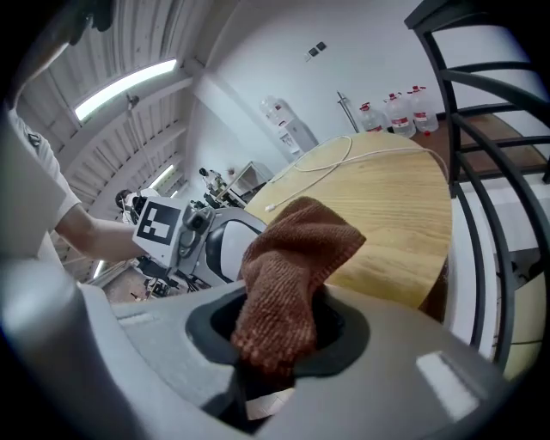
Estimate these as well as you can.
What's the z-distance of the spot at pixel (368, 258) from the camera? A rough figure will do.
The spot at pixel (368, 258) lies at roughly 0.12 metres from the camera.
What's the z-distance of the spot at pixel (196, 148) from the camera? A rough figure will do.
The spot at pixel (196, 148) lies at roughly 3.54 metres from the camera.
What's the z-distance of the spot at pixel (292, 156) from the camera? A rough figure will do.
The spot at pixel (292, 156) lies at roughly 2.30 metres from the camera.
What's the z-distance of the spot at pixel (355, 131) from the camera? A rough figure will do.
The spot at pixel (355, 131) lies at roughly 1.59 metres from the camera.
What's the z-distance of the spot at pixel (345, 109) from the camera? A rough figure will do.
The spot at pixel (345, 109) lies at roughly 1.39 metres from the camera.
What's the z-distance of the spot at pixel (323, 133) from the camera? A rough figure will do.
The spot at pixel (323, 133) lies at roughly 1.86 metres from the camera.
